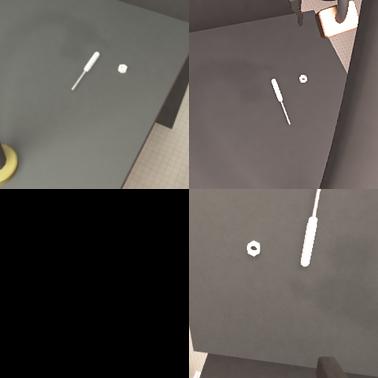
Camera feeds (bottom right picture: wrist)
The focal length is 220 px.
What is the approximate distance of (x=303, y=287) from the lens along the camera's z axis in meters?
0.412

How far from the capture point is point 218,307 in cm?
43.6

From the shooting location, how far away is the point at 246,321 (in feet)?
1.491

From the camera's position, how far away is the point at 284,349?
19.65 inches

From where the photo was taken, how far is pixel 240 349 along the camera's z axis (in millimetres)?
502

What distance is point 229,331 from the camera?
47.1 cm

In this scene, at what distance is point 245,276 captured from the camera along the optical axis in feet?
1.309

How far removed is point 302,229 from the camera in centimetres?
35.8

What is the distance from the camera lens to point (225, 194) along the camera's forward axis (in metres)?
0.330

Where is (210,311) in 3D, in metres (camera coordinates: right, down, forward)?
(-0.155, 0.059, 0.442)

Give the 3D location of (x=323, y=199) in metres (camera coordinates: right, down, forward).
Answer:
(0.052, -0.112, 0.338)
